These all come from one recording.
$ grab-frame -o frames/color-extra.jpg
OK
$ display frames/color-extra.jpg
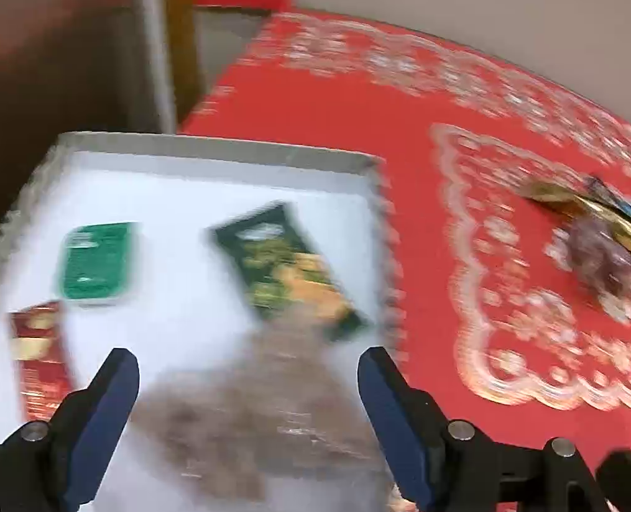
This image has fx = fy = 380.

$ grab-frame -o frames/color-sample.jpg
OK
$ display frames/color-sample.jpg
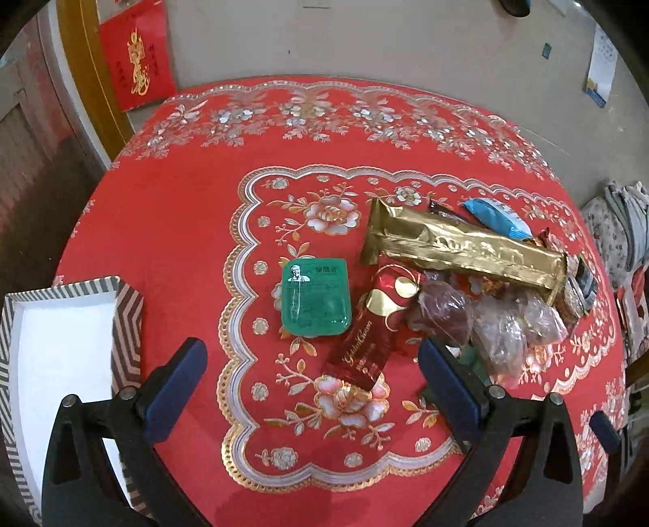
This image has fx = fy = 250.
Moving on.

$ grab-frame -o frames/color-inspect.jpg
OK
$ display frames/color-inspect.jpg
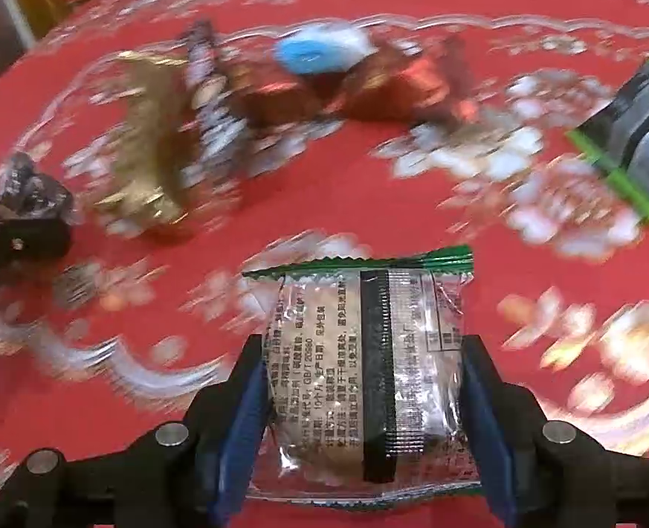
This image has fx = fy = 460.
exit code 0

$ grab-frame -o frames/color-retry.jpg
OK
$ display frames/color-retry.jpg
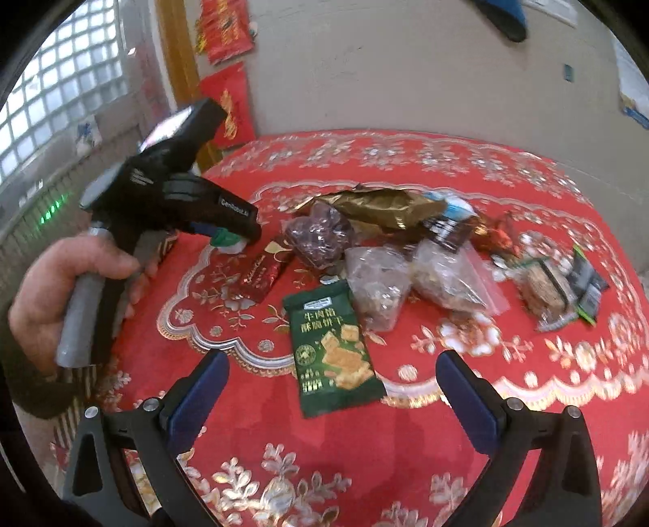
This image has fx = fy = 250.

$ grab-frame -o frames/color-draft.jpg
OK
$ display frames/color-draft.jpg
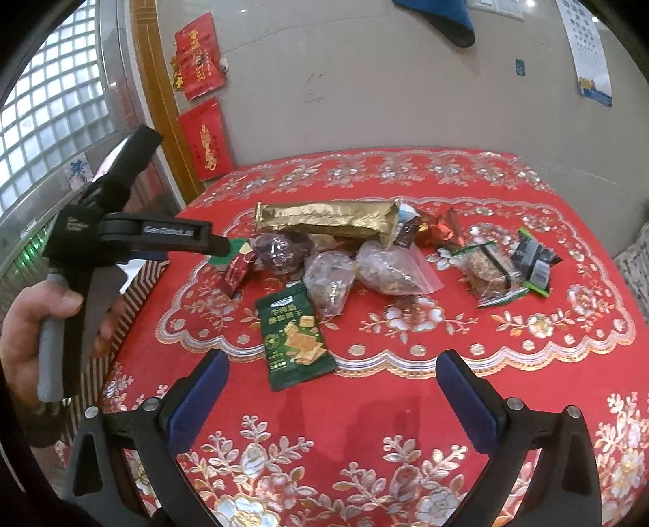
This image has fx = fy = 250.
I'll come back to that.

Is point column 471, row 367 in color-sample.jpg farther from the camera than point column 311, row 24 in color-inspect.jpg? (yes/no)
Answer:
no
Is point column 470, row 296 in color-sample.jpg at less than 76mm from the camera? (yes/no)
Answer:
no
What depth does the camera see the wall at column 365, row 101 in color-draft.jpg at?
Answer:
roughly 511mm
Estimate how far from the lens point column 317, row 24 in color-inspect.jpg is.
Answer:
roughly 303mm
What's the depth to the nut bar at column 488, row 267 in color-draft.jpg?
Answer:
roughly 196mm
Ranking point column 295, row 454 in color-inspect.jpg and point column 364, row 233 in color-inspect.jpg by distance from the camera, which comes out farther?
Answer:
point column 364, row 233 in color-inspect.jpg
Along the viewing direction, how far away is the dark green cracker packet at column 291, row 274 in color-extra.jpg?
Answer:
roughly 212mm
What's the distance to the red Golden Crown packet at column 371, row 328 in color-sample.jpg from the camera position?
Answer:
roughly 144mm
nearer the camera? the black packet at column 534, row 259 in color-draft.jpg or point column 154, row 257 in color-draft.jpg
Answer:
the black packet at column 534, row 259 in color-draft.jpg
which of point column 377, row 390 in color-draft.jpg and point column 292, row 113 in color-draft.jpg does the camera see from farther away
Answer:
point column 292, row 113 in color-draft.jpg
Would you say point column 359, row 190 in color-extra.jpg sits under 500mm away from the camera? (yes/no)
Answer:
yes
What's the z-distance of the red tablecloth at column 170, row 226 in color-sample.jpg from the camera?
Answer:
roughly 202mm
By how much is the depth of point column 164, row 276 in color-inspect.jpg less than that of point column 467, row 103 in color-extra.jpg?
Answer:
228mm
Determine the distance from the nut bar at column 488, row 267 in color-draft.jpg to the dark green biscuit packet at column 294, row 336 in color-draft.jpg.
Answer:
roughly 183mm
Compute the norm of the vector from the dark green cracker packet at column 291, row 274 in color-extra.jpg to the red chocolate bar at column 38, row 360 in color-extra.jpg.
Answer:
roughly 146mm
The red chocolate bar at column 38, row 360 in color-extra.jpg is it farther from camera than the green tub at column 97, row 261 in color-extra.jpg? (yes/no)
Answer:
no
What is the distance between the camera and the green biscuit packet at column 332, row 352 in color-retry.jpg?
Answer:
roughly 158mm
